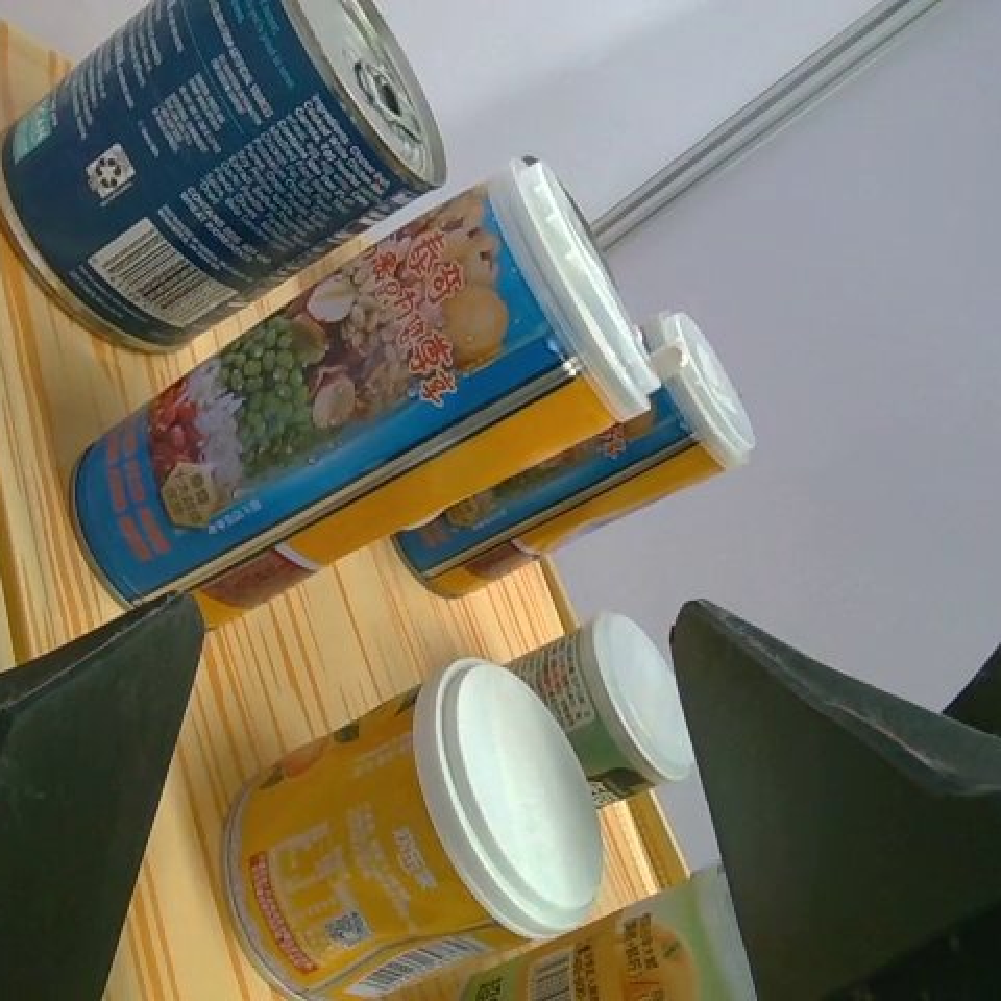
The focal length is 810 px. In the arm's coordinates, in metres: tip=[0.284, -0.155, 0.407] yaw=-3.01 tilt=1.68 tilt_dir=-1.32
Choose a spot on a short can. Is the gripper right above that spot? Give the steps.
Short can: pixel (384, 856)
Going straight down, the gripper lands at: (140, 781)
Offset right in the picture ≈ 0.033 m
Offset up in the picture ≈ -0.022 m
Picture right, in the arm's axes = (cos(yaw), sin(yaw)) = (cos(-3.01), sin(-3.01)) = (-0.991, -0.131)
Picture up, in the arm's axes = (-sin(yaw), cos(yaw)) = (0.131, -0.991)
Move = offset right * picture right + offset up * picture up = 0.033 * (-0.991, -0.131) + (-0.022) * (0.131, -0.991) = (-0.036, 0.017) m
New position = tip + move = (0.284, -0.155) + (-0.036, 0.017) = (0.248, -0.138) m
Length of the move = sqrt((-0.036)^2 + 0.017^2) = 0.040 m
Lined up (within 0.02 m)? 0.040 >= 0.02, so no
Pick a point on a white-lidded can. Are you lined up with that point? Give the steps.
White-lidded can: pixel (605, 682)
Going straight down, the gripper lands at: (140, 781)
Offset right in the picture ≈ 0.126 m
Offset up in the picture ≈ 0.070 m
Picture right, in the arm's axes = (cos(yaw), sin(yaw)) = (cos(-3.01), sin(-3.01)) = (-0.991, -0.131)
Picture up, in the arm's axes = (-sin(yaw), cos(yaw)) = (0.131, -0.991)
Move = offset right * picture right + offset up * picture up = 0.126 * (-0.991, -0.131) + 0.070 * (0.131, -0.991) = (-0.116, -0.086) m
New position = tip + move = (0.284, -0.155) + (-0.116, -0.086) = (0.168, -0.241) m
Length of the move = sqrt((-0.116)^2 + (-0.086)^2) = 0.144 m
Lined up (within 0.02 m)? 0.144 >= 0.02, so no
